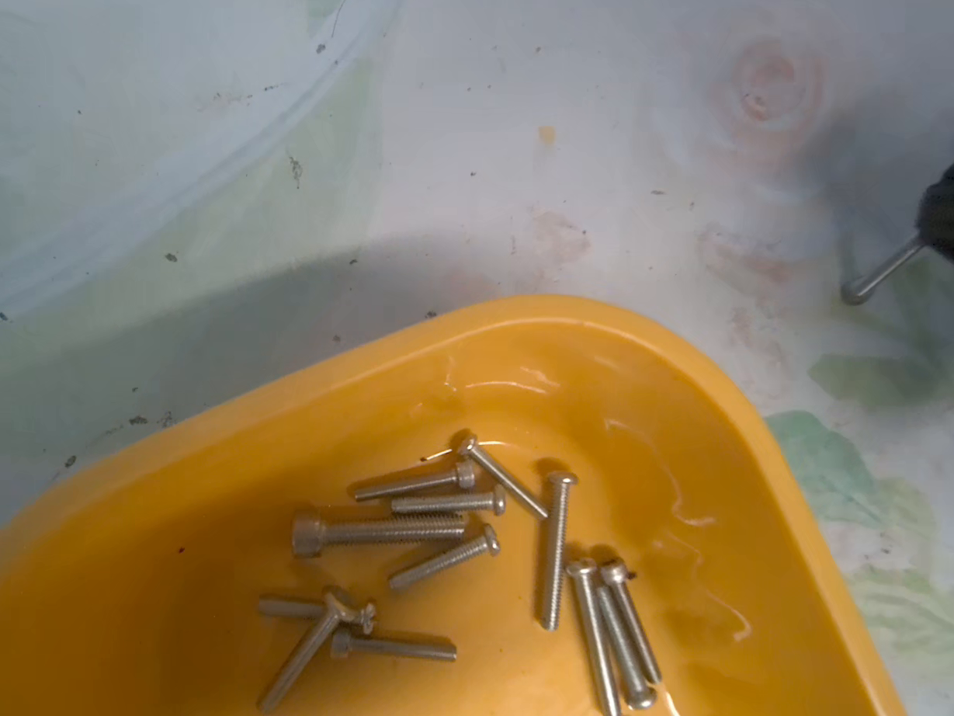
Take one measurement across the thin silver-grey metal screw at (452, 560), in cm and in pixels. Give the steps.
Physical size ≈ 3.2 cm
Edge pixels: (397, 590), (496, 537)
Size in pixels = √((496 - 397)² + (590 - 537)²) = 112 px
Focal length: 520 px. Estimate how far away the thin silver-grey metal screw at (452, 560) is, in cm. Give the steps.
Depth = focal length · physical size / size in pixels = 520 · 3.2 / 112 = 14.9 cm
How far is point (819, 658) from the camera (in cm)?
10.1
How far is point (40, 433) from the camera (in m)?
0.148
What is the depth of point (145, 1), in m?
0.166
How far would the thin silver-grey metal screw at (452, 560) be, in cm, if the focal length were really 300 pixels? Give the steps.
Depth = focal length · physical size / size in pixels = 300 · 3.2 / 112 = 8.6 cm
